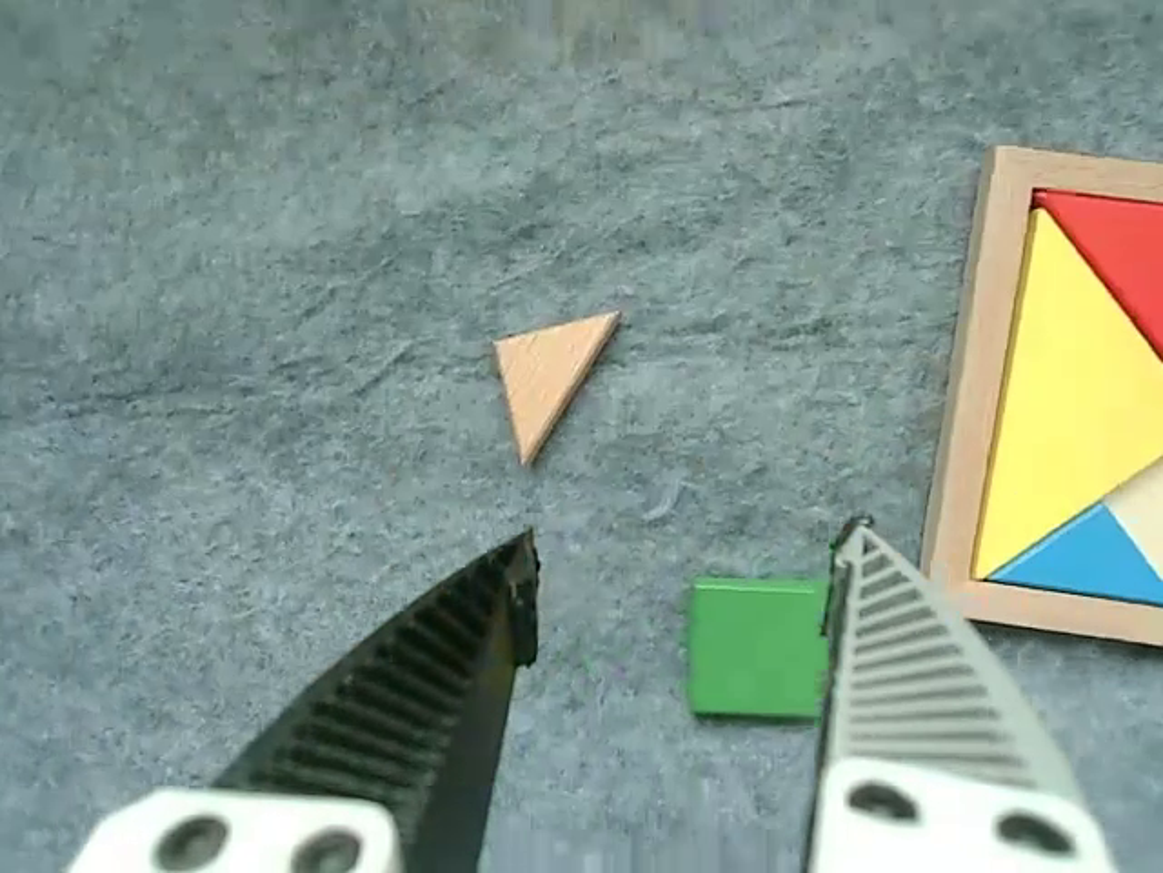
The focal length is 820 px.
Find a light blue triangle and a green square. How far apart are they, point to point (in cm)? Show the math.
Light blue triangle: at (1087, 555), depth ≈ 20.4 cm
Green square: at (756, 646), depth ≈ 21.1 cm
Gap across the image ≈ 8.4 cm
Depth gap = 21.1 - 20.4 = 0.7 cm
Straight-line distance = √(gap across the image² + depth gap²) = √(8.4² + 0.7²) = 8.4 cm
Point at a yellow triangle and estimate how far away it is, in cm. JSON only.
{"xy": [1080, 413], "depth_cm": 20.2}
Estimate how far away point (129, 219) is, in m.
0.229
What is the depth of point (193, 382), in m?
0.229
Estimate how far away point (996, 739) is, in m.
0.081
